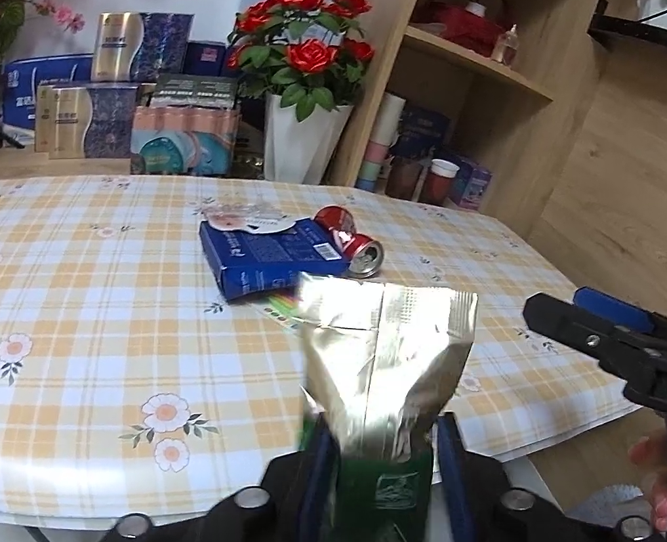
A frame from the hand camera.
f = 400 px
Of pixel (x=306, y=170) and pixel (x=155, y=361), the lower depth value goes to pixel (x=155, y=361).
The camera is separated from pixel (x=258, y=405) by thirty-one centimetres.
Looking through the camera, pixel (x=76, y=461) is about twenty-two centimetres away.
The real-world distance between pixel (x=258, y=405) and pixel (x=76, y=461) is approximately sixteen centimetres.
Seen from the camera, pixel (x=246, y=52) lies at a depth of sixty-two centimetres.
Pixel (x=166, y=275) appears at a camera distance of forty-three centimetres.
